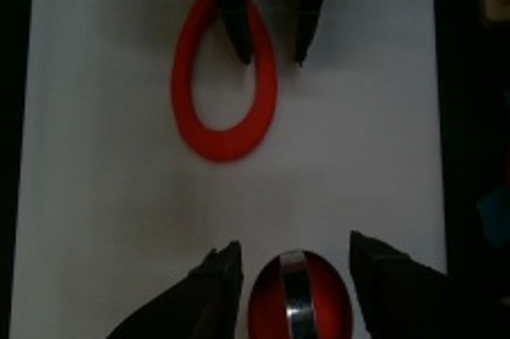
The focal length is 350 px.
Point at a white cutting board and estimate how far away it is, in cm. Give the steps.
Position in the image: (116, 209)
Edges: (22, 194), (442, 199)
Apparent size = sqrt((442 - 22)**2 + (199 - 194)**2) = 420 px
Real size ~ 25.5 cm
Depth = focal length * real size / apparent size = 350 * 25.5 / 420 = 21.2 cm
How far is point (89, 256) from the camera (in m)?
0.211
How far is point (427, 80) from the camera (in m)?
0.213
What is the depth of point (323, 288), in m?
0.174
